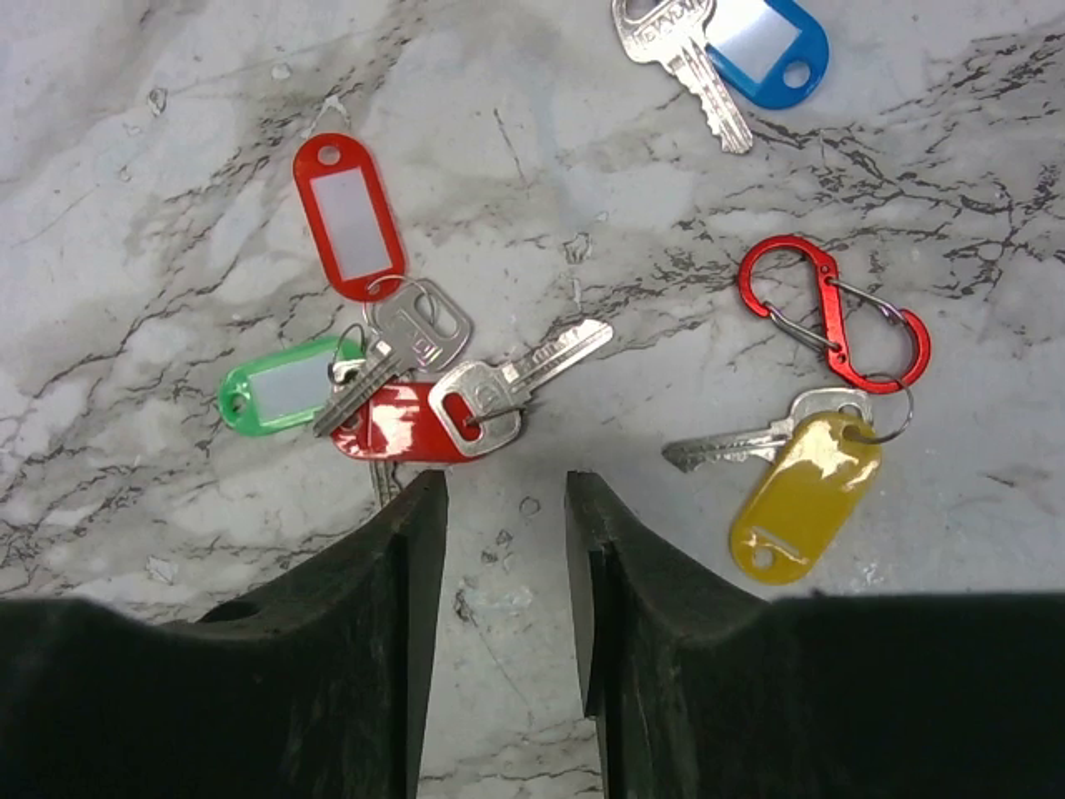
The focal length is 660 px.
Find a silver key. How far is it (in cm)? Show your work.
Location: (762, 441)
Edge pixels: (679, 468), (867, 396)
Span in the image = √((867 − 679)² + (468 − 396)²) = 201 px
Physical span ≈ 5.0 cm
Depth = focal length × physical span / span in the image = 660 × 5.0 / 201 = 16.4 cm
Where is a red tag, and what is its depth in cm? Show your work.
Location: (338, 182)
Edge pixels: (322, 135), (377, 299)
Span in the image = √((377 − 322)² + (299 − 135)²) = 173 px
Physical span ≈ 4.9 cm
Depth = focal length × physical span / span in the image = 660 × 4.9 / 173 = 18.7 cm
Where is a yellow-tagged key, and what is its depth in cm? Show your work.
Location: (822, 473)
Edge pixels: (753, 576), (857, 419)
Span in the image = √((857 − 753)² + (576 − 419)²) = 188 px
Physical span ≈ 4.8 cm
Depth = focal length × physical span / span in the image = 660 × 4.8 / 188 = 16.9 cm
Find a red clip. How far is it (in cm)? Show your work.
Location: (837, 350)
Edge pixels: (748, 255), (920, 375)
Span in the image = √((920 − 748)² + (375 − 255)²) = 210 px
Physical span ≈ 5.1 cm
Depth = focal length × physical span / span in the image = 660 × 5.1 / 210 = 16.0 cm
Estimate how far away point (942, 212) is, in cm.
16.0
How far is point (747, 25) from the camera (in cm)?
16.1
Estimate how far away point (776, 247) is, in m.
0.164
